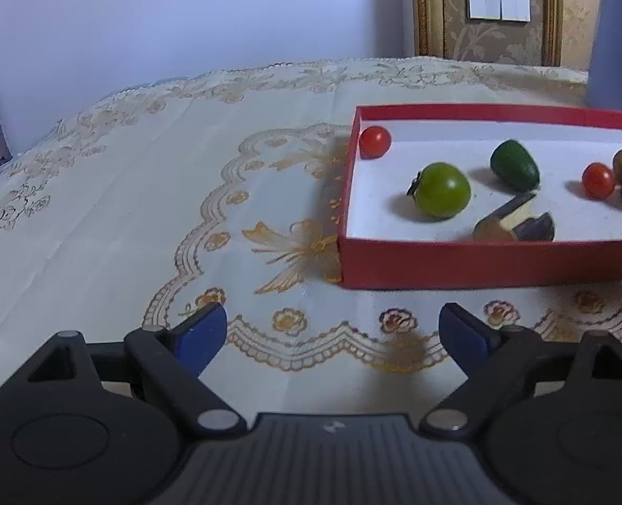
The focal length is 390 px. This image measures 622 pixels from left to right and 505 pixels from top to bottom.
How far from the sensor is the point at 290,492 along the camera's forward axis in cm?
4.9

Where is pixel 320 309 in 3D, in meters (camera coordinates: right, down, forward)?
(0.005, 0.028, 0.194)

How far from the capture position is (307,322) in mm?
189

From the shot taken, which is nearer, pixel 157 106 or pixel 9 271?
pixel 9 271

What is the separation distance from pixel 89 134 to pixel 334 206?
16.56 inches

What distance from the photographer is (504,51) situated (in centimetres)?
77.3

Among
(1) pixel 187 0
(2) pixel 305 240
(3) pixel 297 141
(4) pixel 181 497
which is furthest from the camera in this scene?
(1) pixel 187 0

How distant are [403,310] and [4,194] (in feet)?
1.527

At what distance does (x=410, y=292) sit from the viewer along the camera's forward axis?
0.196 meters

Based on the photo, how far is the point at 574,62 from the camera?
80.3 cm

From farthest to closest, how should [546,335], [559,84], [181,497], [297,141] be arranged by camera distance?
[559,84] > [297,141] > [546,335] > [181,497]

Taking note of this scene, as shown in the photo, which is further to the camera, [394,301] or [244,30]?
[244,30]

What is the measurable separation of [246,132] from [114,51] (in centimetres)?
71.4

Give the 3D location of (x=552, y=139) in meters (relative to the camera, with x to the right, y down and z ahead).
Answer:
(0.222, -0.099, 0.298)

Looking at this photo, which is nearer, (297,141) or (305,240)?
(305,240)

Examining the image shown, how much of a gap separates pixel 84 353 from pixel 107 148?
0.416 m

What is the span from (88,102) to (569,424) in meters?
1.138

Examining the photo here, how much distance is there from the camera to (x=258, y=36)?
826 mm

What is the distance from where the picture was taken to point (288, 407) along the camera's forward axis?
153mm

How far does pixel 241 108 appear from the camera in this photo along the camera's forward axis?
1.490 feet

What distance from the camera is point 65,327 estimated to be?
198 millimetres

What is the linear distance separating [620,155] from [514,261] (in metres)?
0.179

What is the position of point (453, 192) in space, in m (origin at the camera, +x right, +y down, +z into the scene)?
(0.085, -0.035, 0.220)
